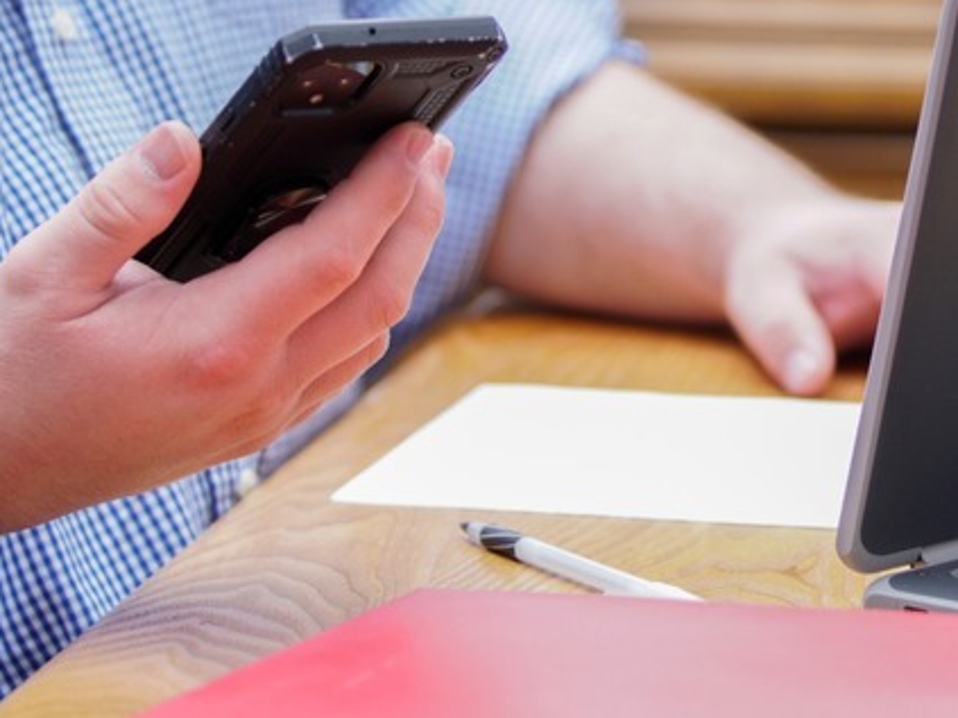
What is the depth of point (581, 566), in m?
1.491
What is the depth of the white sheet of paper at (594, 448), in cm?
164.3
